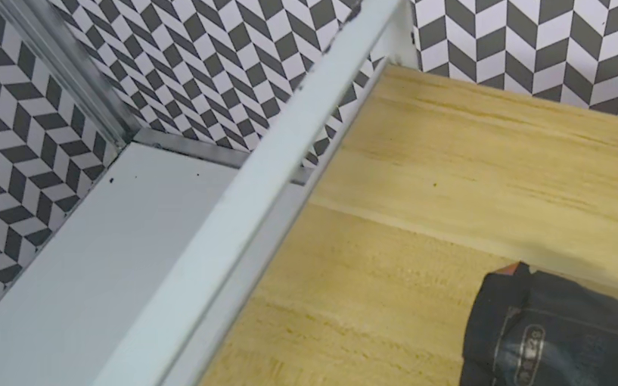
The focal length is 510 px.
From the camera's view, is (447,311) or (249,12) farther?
(249,12)

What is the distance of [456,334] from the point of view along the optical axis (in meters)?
0.119

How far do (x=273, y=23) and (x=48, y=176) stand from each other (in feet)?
1.145

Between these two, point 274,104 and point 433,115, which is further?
point 274,104

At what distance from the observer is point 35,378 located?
0.575 meters

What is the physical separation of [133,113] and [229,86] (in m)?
0.198

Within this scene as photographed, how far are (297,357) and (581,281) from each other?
7.5cm

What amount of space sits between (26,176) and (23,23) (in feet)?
0.481

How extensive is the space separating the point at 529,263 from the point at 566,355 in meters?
0.028

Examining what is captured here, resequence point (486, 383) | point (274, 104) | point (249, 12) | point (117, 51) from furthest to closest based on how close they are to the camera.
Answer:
point (117, 51), point (274, 104), point (249, 12), point (486, 383)

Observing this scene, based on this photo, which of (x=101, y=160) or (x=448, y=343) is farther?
(x=101, y=160)

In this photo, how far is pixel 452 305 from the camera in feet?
0.407

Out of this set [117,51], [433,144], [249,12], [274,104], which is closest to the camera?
[433,144]

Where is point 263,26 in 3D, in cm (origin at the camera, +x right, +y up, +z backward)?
(-3.0, 12.8, -48.3)

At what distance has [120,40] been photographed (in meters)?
0.607

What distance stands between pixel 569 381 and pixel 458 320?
31 mm

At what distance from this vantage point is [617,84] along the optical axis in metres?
0.331

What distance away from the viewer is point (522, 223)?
133 millimetres

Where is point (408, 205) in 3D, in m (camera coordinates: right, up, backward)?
(0.030, -0.004, -0.148)

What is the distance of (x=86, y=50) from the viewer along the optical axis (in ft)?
2.168

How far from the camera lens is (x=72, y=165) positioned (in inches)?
27.76

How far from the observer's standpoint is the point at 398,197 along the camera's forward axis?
151mm

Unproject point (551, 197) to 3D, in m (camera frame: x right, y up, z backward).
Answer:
(0.070, -0.001, -0.136)
